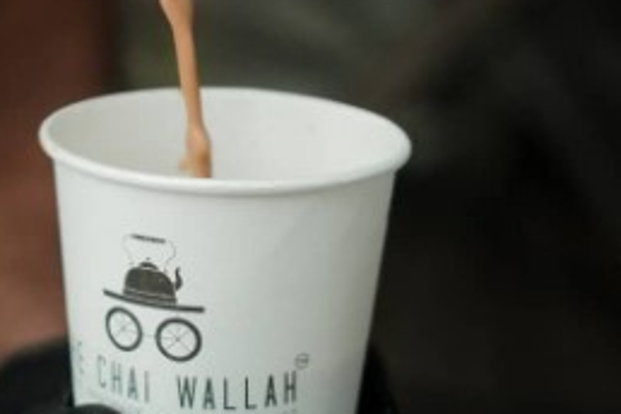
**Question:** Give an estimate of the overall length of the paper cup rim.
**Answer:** 7.3 centimetres

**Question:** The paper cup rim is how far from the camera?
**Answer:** 75.3 centimetres

